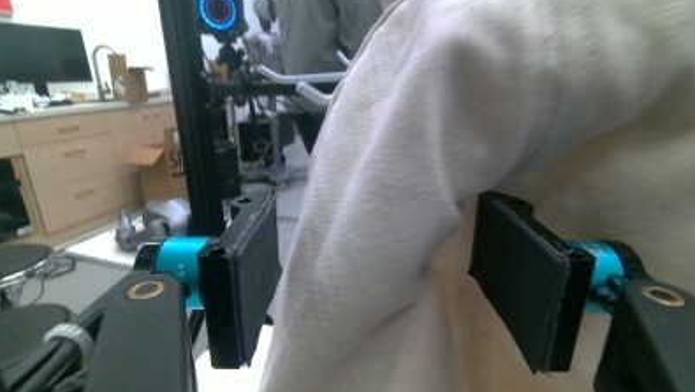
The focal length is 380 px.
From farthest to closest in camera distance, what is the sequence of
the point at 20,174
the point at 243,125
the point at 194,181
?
the point at 243,125 → the point at 20,174 → the point at 194,181

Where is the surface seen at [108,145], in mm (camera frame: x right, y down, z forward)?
(-1736, -371, 2723)

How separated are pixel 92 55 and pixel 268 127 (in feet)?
5.46

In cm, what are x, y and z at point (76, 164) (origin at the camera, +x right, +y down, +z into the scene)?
(-182.9, -21.4, 252.4)

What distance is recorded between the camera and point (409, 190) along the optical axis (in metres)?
0.12

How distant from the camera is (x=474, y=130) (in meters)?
0.12

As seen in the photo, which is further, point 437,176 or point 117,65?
point 117,65

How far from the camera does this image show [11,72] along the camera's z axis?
2453mm

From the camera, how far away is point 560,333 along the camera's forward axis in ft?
0.24

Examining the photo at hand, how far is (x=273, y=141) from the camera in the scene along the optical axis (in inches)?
160.97

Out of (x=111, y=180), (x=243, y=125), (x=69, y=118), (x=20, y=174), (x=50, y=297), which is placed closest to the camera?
(x=50, y=297)

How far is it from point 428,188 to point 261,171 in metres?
4.00

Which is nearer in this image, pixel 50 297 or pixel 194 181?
pixel 194 181

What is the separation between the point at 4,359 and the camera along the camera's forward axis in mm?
879

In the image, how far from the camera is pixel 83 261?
2251mm

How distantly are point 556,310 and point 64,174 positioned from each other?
10.036 ft

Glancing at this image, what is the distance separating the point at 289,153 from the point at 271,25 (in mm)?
1563

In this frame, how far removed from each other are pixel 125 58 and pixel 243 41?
2.33m

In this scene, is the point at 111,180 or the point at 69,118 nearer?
the point at 69,118

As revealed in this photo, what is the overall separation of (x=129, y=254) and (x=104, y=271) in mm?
167

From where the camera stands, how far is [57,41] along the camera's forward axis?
270.3cm

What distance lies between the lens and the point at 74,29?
2828mm

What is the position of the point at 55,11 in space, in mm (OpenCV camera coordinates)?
(-2149, -1360, 2758)
